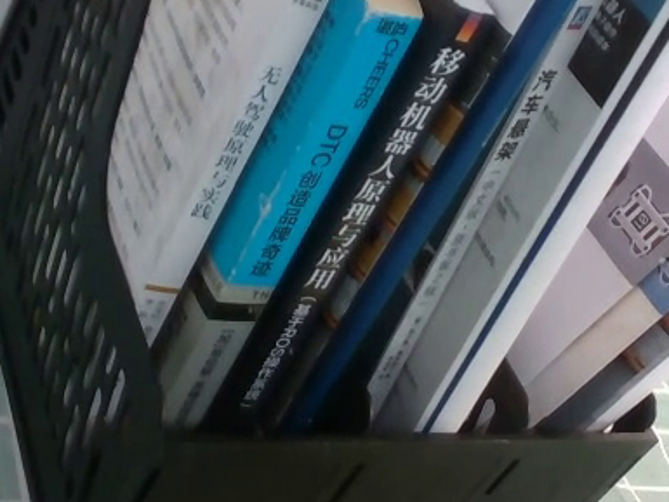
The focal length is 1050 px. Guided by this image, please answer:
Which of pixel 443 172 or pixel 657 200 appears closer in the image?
pixel 443 172

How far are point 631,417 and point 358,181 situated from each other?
221 millimetres

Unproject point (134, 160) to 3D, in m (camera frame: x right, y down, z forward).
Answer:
(-0.068, -0.031, 0.371)

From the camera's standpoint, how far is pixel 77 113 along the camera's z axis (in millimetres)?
419

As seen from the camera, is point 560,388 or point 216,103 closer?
point 216,103

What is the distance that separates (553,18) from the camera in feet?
0.959

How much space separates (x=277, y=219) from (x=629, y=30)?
0.119m

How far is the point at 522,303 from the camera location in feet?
1.159

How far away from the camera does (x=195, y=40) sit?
33.9cm

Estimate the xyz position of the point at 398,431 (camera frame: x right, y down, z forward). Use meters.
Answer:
(0.024, 0.069, 0.401)

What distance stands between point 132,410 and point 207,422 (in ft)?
0.152

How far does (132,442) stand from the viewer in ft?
1.134

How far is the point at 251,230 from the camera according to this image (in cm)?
33.1

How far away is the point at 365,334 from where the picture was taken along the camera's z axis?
37.9 centimetres

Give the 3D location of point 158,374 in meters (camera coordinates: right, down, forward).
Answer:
(-0.061, 0.043, 0.376)

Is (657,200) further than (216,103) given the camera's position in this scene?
Yes

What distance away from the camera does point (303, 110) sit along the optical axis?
12.11 inches

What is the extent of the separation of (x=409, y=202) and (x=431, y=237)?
0.026 meters

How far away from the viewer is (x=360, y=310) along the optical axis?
359 millimetres

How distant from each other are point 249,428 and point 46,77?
0.566ft

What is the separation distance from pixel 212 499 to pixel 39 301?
4.82 inches
